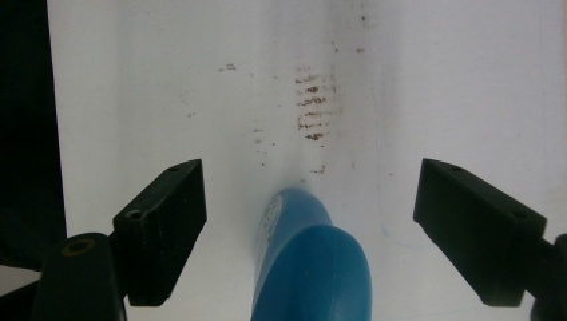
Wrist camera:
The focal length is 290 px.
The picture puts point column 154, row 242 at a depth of 7.0 centimeters.
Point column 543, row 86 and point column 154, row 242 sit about 38.5 centimeters from each other.
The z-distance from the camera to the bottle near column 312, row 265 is 12.3 centimeters.
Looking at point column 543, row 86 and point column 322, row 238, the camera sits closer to point column 322, row 238.
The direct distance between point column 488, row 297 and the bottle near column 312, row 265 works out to 6.4 centimeters.
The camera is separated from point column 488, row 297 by 7.5 centimeters.
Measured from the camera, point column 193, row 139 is 27.5 centimeters away.
